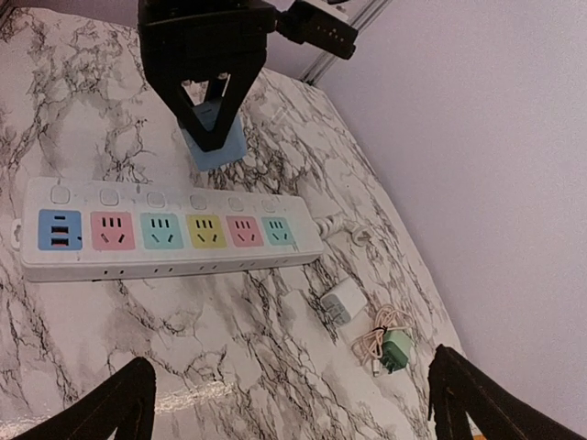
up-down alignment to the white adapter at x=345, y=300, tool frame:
Down by 6 in
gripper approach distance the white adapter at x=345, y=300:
8 in
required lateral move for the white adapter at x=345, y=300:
Right
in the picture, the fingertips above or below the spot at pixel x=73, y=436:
Above
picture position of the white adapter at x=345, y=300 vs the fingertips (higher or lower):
Higher
